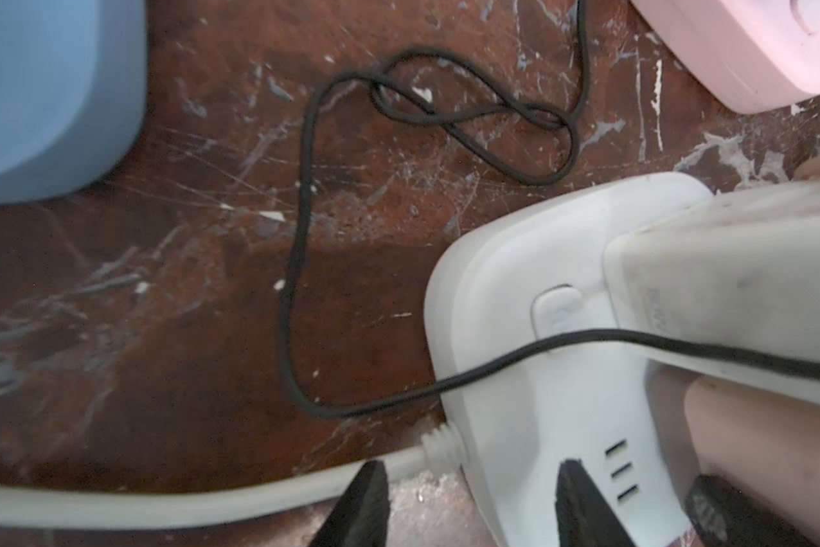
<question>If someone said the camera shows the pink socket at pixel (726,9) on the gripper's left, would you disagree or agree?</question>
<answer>disagree</answer>
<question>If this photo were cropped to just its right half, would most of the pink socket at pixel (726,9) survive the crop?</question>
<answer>yes</answer>
